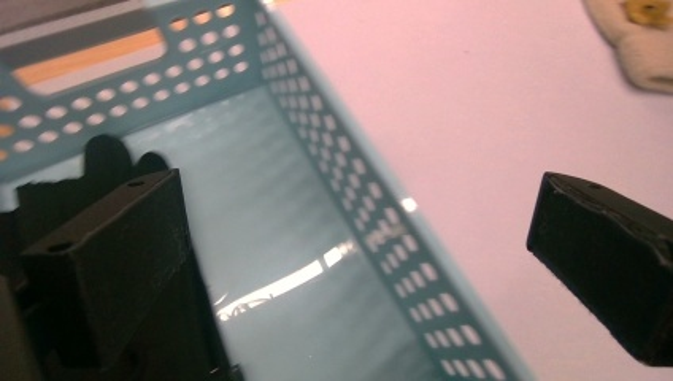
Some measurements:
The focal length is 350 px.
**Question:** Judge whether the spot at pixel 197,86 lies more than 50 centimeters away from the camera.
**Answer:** no

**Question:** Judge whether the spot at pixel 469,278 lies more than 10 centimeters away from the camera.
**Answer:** yes

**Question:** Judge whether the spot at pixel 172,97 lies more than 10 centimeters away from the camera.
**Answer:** yes

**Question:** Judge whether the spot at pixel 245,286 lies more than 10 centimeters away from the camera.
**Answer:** yes

